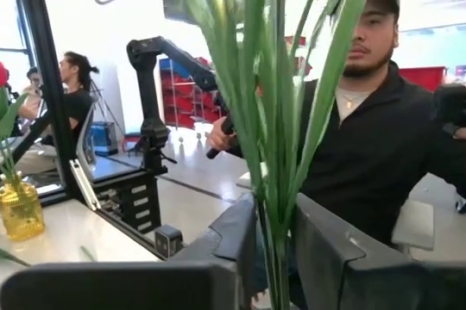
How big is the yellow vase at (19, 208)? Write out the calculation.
Physical size ≈ 11.7 cm
Opposite edges: (12, 181), (28, 237)
Size in pixels = √((28 − 12)² + (237 − 181)²) = 58 px
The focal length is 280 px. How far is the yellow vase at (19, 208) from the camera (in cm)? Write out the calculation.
Depth = focal length × physical size / size in pixels = 280 × 11.7 / 58 = 56.5 cm
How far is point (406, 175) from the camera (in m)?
0.63
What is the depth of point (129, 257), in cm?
49.8
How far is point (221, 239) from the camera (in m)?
0.07
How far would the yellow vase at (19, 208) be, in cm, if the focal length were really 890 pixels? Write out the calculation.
Depth = focal length × physical size / size in pixels = 890 × 11.7 / 58 = 179.5 cm
